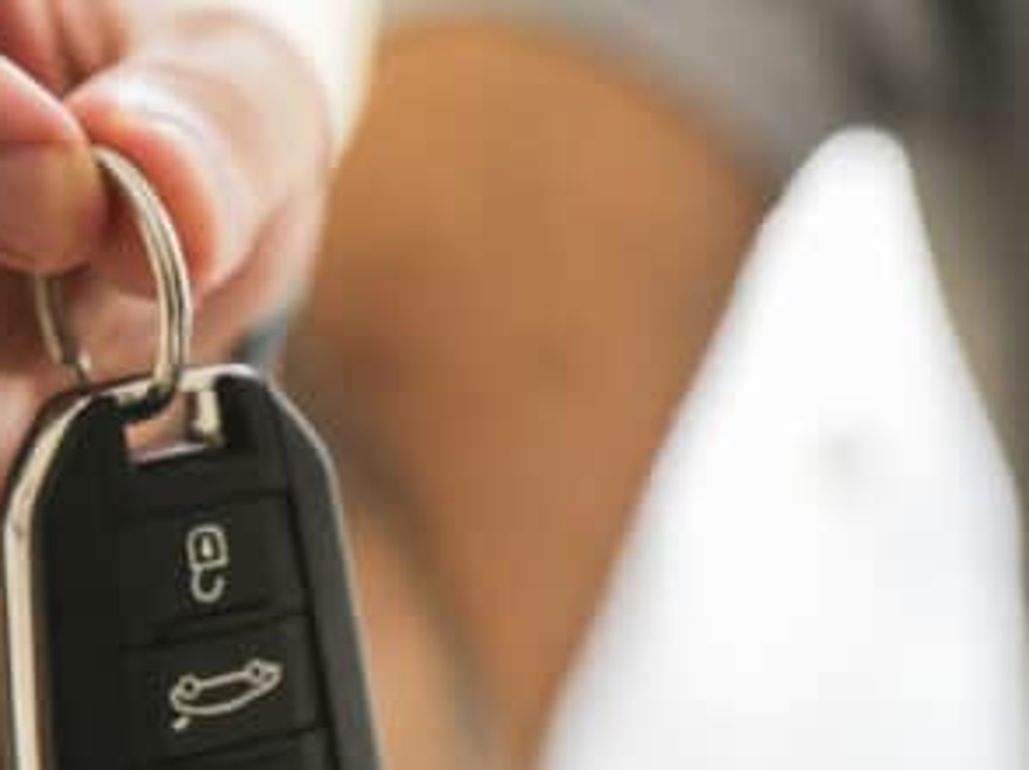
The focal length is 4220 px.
[INFO] sensor-to-car key fob located at [194, 715] distance: 433 mm.
[INFO] the car key fob located at [194, 715] to the metal key ring located at [162, 285] straight line: 44 mm.
[INFO] the metal key ring located at [162, 285] distance from viewpoint: 430 mm.
